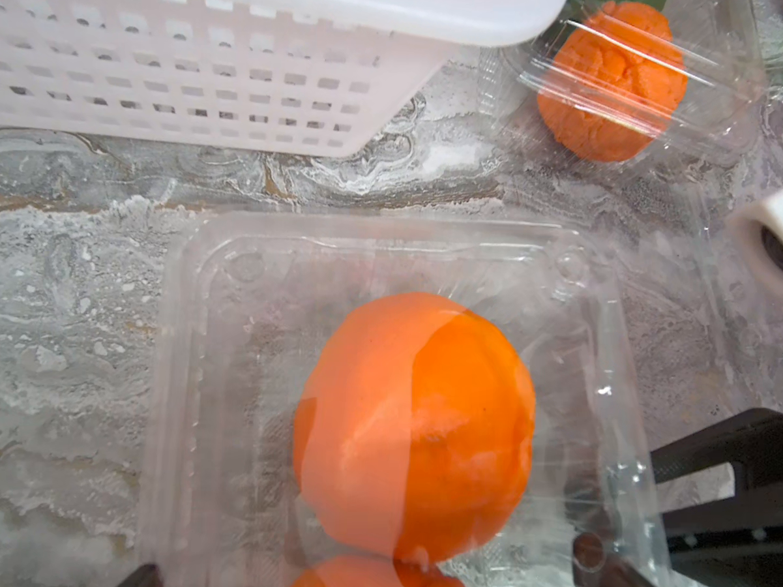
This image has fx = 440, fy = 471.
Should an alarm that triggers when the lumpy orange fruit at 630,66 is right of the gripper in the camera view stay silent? No
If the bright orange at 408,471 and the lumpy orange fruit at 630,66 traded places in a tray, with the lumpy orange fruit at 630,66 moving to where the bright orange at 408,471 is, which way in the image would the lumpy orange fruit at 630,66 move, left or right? Left
